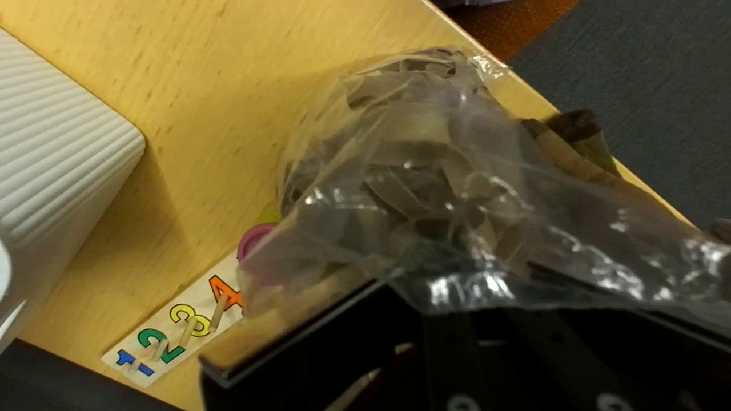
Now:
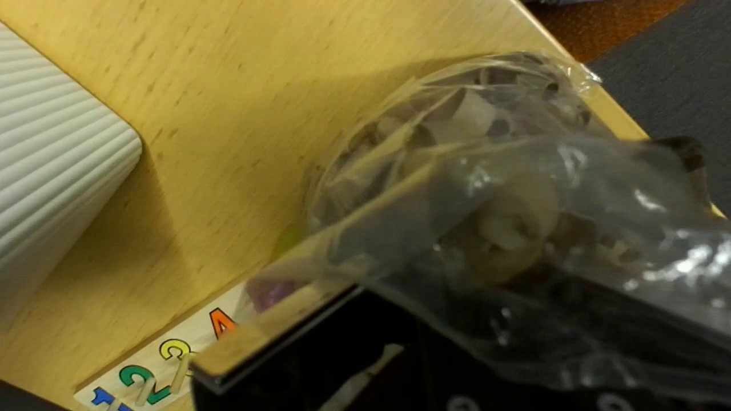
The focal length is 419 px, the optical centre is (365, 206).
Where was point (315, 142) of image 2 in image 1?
[284, 131]
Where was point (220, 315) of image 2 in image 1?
[218, 282]
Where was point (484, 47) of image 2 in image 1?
[413, 45]
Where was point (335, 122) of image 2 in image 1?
[299, 113]
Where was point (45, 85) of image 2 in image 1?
[67, 97]
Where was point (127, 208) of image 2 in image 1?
[136, 194]
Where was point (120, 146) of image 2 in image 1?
[124, 144]
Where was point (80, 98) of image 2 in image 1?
[92, 106]
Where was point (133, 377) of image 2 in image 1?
[150, 339]
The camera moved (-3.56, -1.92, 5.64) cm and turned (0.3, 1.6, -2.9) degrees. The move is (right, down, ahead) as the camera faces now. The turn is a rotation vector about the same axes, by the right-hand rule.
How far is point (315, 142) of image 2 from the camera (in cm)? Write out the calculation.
Match in image 1: (284, 131)
Lens distortion: small
With the camera's turn undone = (284, 131) rotated by (-0.3, -1.6, 2.9) degrees = (276, 129)
Shift in x = 276 - 315 = -39 px
Pixels from centre = 276 - 365 = -89 px
Depth = (focal length * move right - pixels from centre * move ahead) / shift = (419 * (-3.56) - (-89) * 5.64) / (-39) = (-1491.64 - (-501.96)) / (-39) = -989.68 / (-39) = 25.4 cm
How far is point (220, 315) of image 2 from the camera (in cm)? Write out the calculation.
Match in image 1: (218, 282)
Lens distortion: small
With the camera's turn undone = (218, 282) rotated by (-0.3, -1.6, 2.9) degrees = (201, 277)
Shift in y = 277 - 315 = -38 px
Pixels from centre = 277 - 206 = 71 px
Depth = (focal length * move down - pixels from centre * move ahead) / shift = (419 * (-1.92) - 71 * 5.64) / (-38) = (-804.48 - 400.44) / (-38) = -1204.92 / (-38) = 31.7 cm
